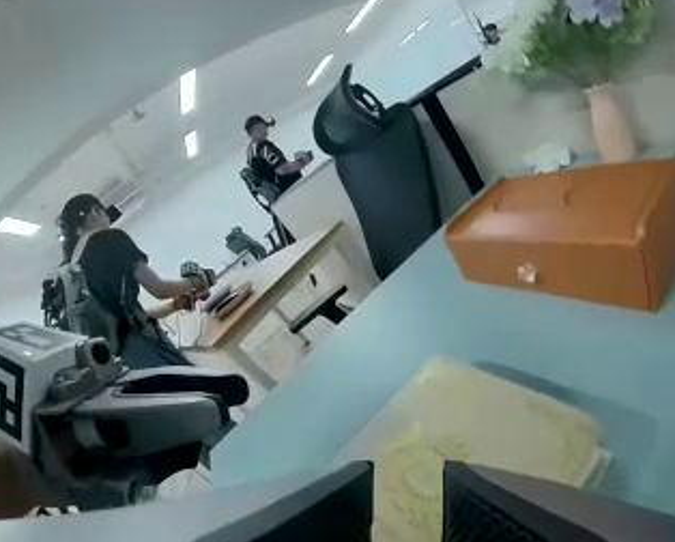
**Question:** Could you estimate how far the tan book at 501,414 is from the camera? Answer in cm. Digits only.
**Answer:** 17.2

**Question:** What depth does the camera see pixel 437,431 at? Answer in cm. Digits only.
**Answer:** 19.4

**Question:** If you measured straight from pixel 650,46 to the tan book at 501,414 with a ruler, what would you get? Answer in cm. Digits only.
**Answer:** 55.4

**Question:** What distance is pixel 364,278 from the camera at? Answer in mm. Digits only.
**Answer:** 1539

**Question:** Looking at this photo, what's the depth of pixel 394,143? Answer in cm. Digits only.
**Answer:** 69.8

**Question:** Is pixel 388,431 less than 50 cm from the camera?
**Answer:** yes

